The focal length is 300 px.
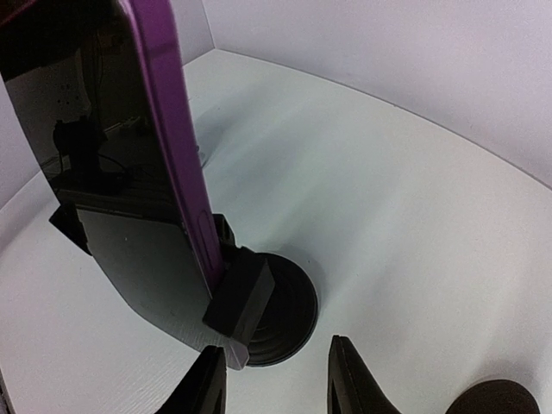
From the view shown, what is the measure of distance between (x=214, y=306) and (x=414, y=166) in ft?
1.148

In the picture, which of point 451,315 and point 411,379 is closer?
point 411,379

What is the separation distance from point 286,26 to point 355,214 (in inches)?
15.52

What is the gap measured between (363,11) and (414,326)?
43.1 cm

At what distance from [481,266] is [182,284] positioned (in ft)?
1.020

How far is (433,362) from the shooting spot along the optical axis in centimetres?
21.6

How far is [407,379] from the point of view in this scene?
212 millimetres

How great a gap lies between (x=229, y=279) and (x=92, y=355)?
0.972 feet

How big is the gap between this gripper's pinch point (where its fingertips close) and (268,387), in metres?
0.173

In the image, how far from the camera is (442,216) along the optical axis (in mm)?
303

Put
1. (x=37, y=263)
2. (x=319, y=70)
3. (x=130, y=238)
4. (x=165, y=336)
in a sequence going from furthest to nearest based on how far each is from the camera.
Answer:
(x=319, y=70) → (x=37, y=263) → (x=165, y=336) → (x=130, y=238)

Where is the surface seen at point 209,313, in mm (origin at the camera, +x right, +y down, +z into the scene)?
(-16, 28, 75)

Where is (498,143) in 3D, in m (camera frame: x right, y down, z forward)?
(0.350, -0.098, 0.355)

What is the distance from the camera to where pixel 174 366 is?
25.0 cm

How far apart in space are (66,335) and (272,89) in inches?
19.46

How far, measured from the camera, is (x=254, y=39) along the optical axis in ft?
1.879

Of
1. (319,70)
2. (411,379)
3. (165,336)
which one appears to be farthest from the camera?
(319,70)

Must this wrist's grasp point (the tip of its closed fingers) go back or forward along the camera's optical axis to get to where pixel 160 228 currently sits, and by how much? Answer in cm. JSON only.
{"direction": "back", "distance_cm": 2.7}

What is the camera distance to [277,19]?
19.41 inches

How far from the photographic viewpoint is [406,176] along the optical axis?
1.127ft

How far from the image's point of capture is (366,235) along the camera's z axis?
0.306 m

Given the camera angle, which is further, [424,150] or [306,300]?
[424,150]

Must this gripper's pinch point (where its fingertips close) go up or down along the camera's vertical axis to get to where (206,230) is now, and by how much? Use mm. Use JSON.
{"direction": "up", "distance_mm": 47}

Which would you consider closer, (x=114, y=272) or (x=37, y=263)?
(x=114, y=272)

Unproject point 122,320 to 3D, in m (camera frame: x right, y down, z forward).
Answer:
(-0.163, 0.125, 0.284)

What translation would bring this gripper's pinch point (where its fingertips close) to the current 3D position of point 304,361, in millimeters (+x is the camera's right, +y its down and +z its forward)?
(31, 86, 146)

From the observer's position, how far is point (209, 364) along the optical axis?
0.076 m
